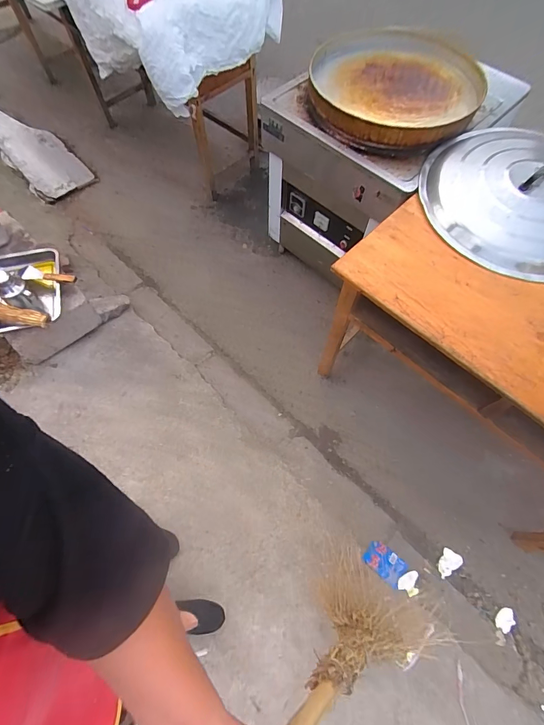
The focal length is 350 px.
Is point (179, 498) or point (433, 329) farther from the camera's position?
point (179, 498)

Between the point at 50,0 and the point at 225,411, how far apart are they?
6.384 ft

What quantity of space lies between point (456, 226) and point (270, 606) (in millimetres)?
1245

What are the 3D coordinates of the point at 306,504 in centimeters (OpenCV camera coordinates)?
(12.0, 50.4, 123.4)

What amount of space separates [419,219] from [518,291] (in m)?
0.327

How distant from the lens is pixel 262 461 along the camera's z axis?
51.15 inches

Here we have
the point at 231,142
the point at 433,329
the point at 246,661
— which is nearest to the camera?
the point at 433,329

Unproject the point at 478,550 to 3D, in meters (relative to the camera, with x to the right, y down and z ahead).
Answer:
(0.718, 0.655, 1.219)

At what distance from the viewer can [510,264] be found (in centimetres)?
93.6

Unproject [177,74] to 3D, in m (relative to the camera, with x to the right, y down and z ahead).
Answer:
(-0.337, -1.015, 1.238)

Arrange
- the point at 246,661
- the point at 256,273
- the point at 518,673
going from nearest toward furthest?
the point at 246,661 → the point at 518,673 → the point at 256,273

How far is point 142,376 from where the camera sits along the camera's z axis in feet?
4.661

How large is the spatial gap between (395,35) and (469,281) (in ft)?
3.245

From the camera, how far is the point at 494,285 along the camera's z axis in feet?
2.899

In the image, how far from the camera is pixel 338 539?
1194 millimetres

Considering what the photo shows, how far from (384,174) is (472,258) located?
1.190ft

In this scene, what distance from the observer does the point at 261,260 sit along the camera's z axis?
1.787 meters

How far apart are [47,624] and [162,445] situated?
1.057m

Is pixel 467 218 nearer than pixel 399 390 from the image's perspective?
Yes

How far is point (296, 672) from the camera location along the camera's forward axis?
936 mm

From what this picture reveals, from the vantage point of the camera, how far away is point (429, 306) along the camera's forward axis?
0.856 metres

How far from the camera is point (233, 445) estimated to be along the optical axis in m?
1.319
